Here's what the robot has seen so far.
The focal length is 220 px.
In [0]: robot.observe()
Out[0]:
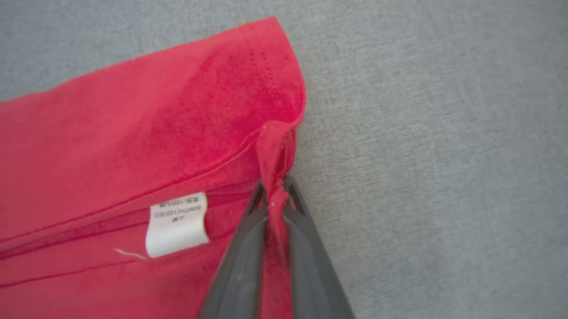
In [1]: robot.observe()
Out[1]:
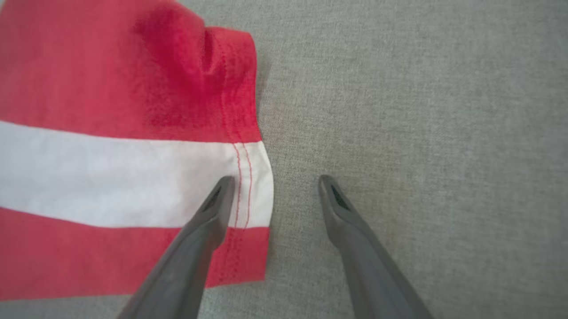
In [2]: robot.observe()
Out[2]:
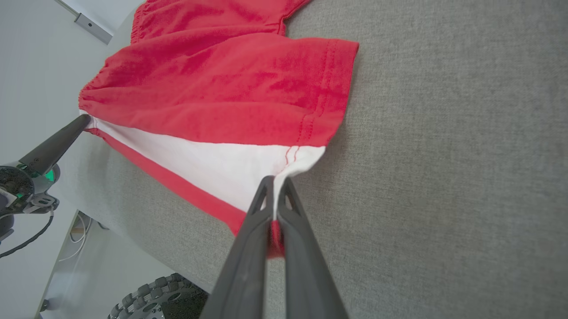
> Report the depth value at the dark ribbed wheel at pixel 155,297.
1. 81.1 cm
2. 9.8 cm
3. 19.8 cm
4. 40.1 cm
4
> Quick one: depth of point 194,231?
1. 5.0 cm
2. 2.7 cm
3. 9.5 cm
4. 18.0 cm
4
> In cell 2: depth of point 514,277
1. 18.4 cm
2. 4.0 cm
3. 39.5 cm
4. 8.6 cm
4
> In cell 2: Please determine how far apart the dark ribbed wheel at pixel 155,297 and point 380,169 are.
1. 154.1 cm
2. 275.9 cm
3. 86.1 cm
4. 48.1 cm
4
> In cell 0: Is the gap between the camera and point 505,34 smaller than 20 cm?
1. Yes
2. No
1
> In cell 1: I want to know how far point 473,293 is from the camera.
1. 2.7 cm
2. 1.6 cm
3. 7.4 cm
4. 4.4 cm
3
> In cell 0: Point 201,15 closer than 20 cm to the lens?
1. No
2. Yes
2
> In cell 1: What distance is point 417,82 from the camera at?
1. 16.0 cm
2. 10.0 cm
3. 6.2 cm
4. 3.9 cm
2
